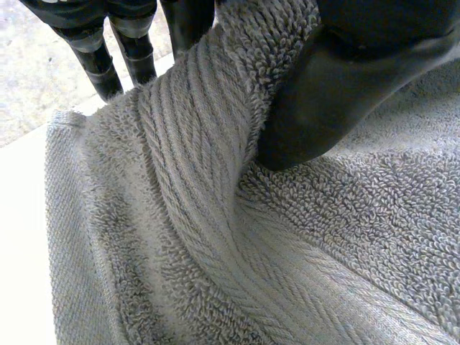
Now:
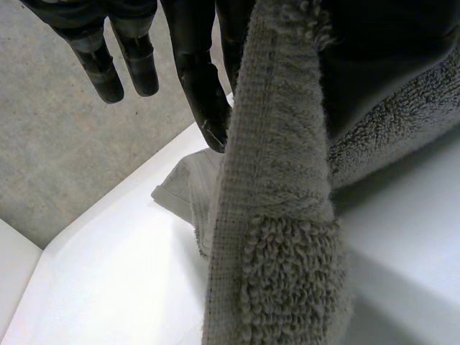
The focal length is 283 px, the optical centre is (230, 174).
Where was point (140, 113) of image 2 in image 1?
[55, 62]
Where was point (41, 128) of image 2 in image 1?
out of view
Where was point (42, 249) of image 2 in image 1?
out of view
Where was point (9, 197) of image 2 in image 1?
out of view
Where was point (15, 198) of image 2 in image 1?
out of view
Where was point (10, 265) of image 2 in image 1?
out of view
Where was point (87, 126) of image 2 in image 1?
out of view
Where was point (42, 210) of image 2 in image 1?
out of view
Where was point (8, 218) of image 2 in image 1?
out of view
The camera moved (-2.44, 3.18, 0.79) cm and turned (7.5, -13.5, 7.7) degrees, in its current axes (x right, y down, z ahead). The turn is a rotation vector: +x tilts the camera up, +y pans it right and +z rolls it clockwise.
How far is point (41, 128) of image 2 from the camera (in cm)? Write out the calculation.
In image 1: out of view, so can't triangulate
Depth by eye ≈ 58.5 cm
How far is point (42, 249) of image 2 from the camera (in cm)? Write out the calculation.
In image 1: out of view, so can't triangulate
Depth by eye ≈ 61.9 cm
